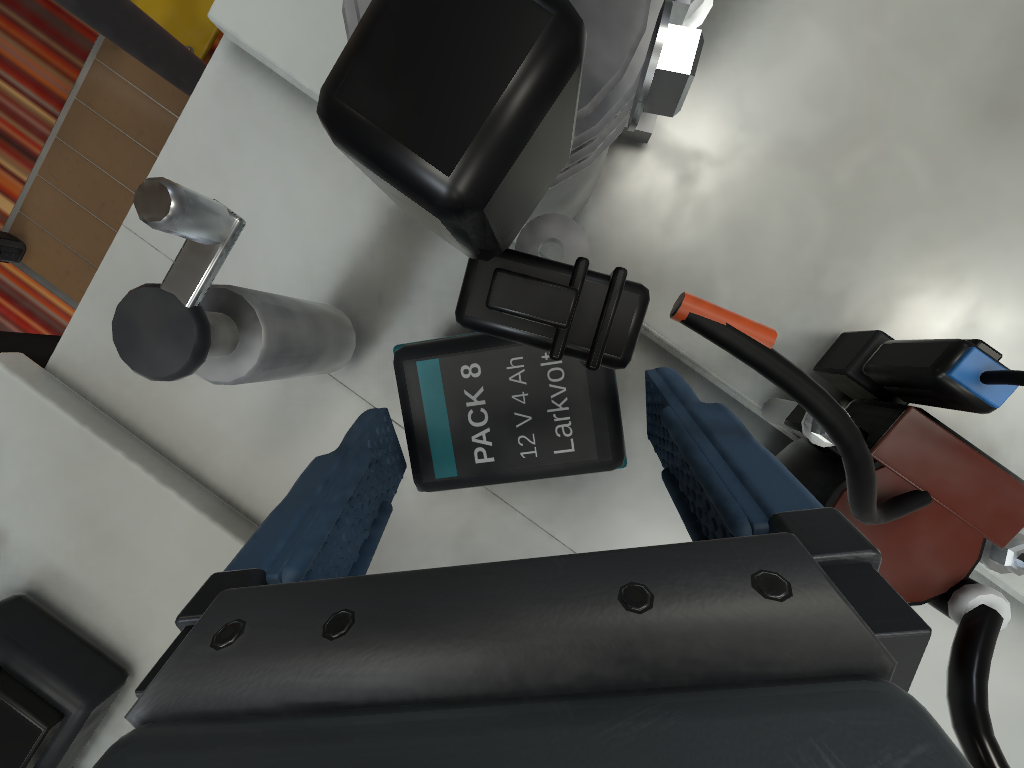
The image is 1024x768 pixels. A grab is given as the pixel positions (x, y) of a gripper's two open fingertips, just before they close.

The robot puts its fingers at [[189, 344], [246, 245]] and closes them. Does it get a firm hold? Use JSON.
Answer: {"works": false, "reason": "too_narrow"}

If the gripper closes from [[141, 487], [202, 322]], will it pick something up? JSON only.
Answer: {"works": false, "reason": "finger_hits_object"}

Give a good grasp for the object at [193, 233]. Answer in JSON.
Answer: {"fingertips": [[125, 261], [301, 359]]}

